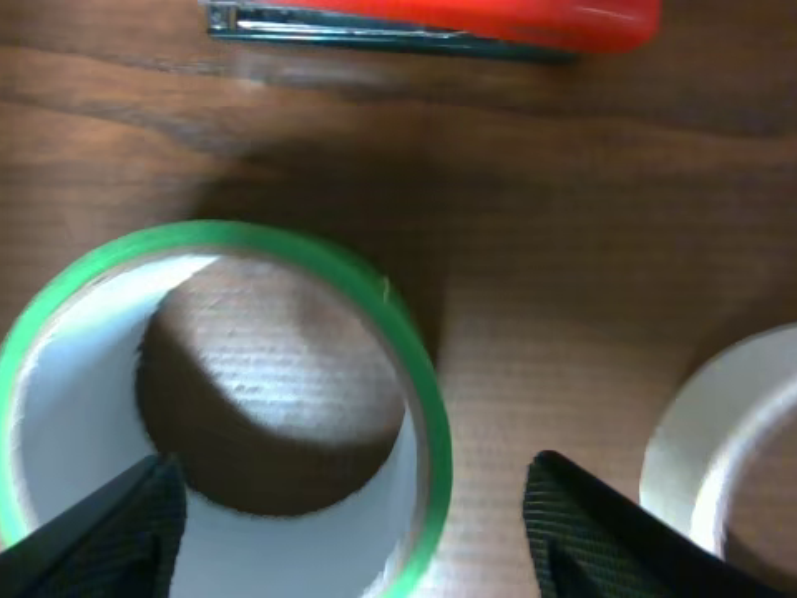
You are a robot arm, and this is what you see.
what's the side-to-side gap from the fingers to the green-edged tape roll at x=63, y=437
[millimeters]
Looks like 63mm left.
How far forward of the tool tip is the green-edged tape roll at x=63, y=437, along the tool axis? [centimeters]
About 2.1cm.
